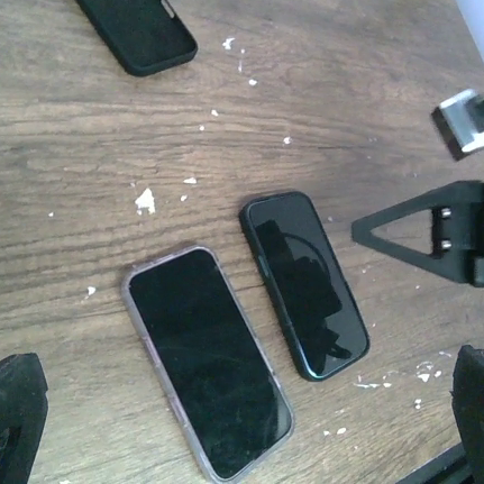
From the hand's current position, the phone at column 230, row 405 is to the left.
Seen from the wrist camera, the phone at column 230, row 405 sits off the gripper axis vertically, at 16.6cm down.
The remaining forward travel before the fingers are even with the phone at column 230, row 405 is 14.2cm.
